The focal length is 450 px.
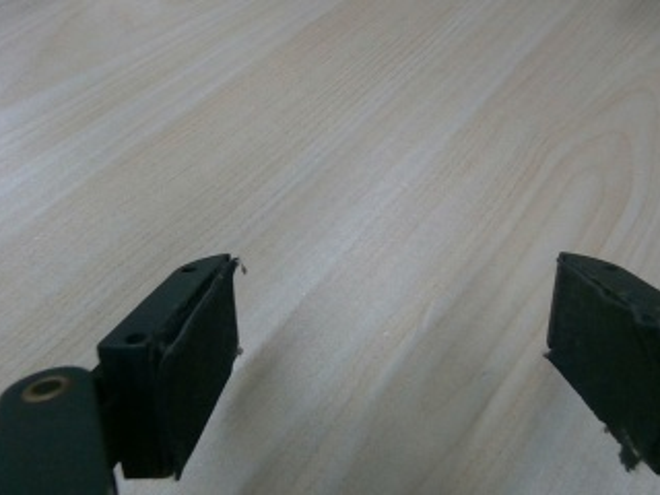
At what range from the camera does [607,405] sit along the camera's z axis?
7.5cm

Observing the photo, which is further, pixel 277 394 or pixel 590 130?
pixel 590 130

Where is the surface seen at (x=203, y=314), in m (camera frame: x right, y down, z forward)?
(-0.022, 0.012, 0.080)

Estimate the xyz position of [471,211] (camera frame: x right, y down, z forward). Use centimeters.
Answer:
(4.5, -1.1, 14.0)

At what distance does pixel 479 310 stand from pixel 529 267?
0.86 inches

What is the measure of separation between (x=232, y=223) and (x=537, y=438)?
0.102 metres

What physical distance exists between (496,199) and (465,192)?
0.010 metres

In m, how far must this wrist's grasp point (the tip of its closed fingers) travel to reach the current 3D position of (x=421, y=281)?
0.018

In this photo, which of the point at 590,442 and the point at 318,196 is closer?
the point at 590,442

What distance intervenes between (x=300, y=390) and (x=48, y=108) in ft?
0.444

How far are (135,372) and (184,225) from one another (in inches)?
3.18

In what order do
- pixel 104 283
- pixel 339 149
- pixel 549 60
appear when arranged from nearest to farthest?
pixel 104 283
pixel 339 149
pixel 549 60

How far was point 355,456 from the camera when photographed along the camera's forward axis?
0.106 m

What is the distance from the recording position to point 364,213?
0.459 feet

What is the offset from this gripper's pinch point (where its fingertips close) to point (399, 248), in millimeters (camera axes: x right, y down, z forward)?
(4, -7, 21)

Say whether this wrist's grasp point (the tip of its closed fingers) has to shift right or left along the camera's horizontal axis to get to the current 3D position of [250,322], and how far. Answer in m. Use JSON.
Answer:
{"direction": "left", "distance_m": 0.038}

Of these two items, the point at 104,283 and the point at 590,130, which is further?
the point at 590,130

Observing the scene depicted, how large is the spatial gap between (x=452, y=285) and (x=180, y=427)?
8.3 centimetres

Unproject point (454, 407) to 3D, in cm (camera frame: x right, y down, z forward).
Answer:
(3.1, 4.0, 11.1)

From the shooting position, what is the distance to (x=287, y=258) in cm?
13.3

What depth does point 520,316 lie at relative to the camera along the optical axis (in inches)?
4.80

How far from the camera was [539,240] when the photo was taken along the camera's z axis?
0.134 meters

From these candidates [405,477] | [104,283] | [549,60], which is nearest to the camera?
[405,477]

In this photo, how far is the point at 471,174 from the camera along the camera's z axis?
14.7cm

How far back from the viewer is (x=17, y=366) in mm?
119

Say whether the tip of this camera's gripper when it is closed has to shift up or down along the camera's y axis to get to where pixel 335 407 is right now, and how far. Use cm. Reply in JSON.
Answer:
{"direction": "down", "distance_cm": 3.2}

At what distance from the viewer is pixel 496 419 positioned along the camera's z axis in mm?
109
